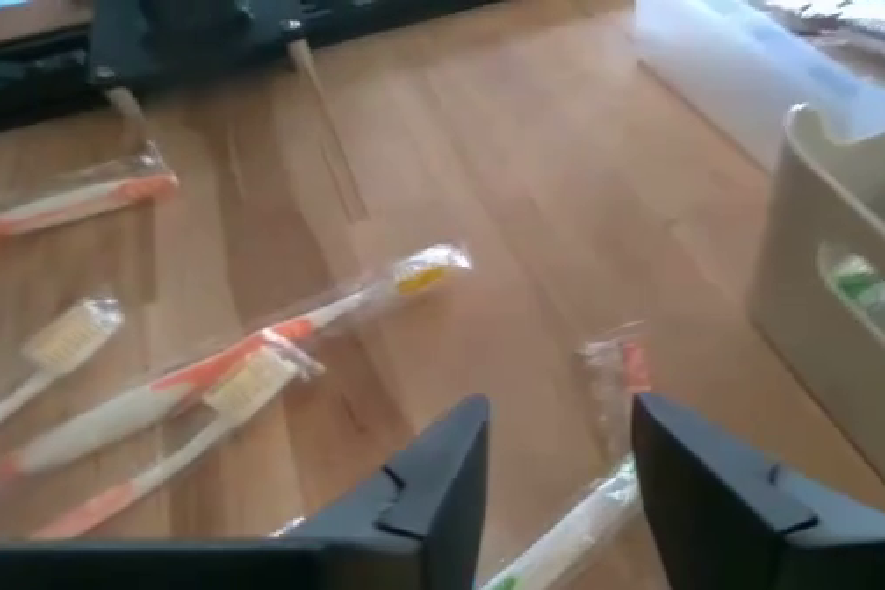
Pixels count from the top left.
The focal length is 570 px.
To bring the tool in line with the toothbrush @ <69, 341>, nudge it left.
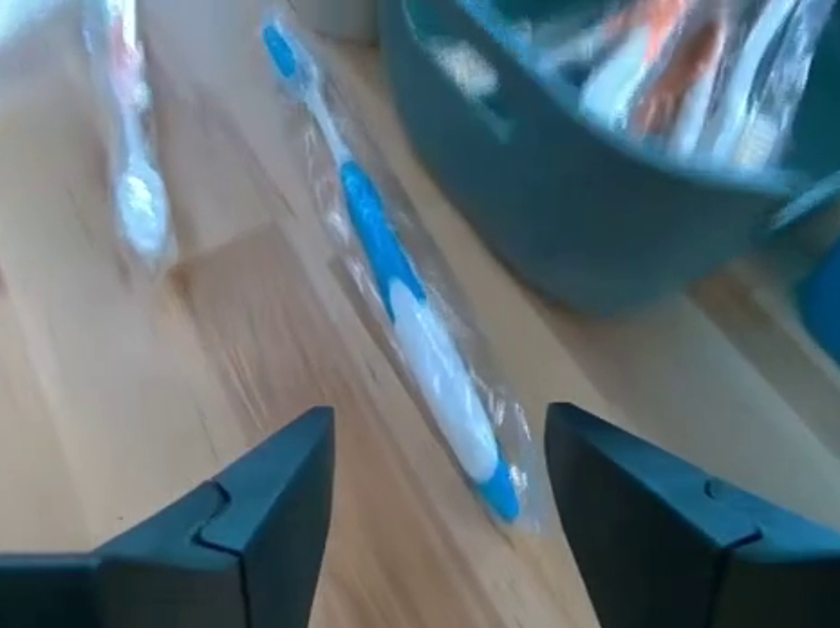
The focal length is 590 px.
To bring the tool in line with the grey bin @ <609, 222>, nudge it right.
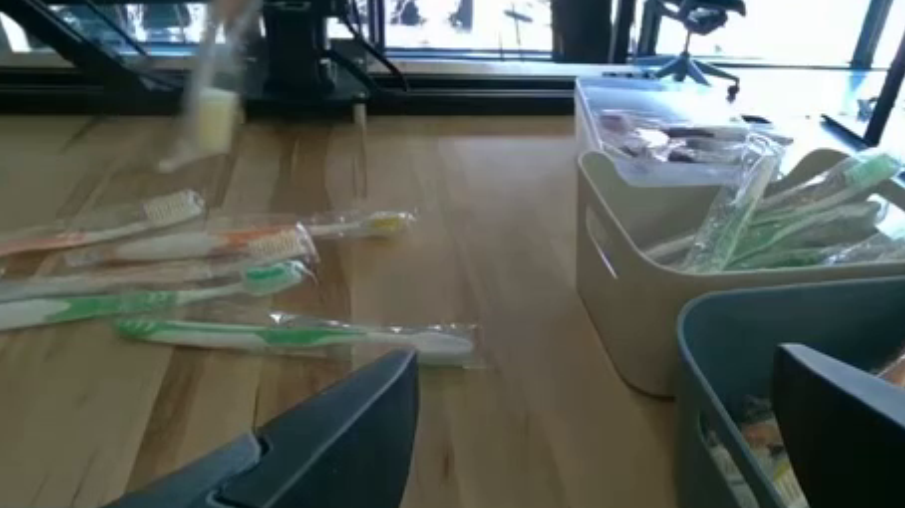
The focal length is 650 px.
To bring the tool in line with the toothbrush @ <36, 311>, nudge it left.
